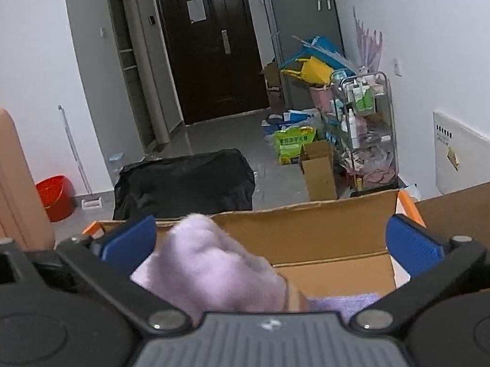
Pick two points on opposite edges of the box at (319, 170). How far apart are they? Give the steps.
Real size ≈ 16.7 cm
Edge pixels: (302, 172), (332, 169)
Size in the image = √((332 − 302)² + (172 − 169)²) = 30 px
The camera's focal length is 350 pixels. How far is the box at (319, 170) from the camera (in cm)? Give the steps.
Depth = focal length × real size ÷ size in the image = 350 × 16.7 ÷ 30 = 194.8 cm
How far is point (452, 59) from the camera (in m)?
1.031
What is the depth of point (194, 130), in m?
4.420
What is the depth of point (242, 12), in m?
4.385
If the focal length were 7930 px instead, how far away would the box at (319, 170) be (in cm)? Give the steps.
Depth = focal length × real size ÷ size in the image = 7930 × 16.7 ÷ 30 = 4414.4 cm
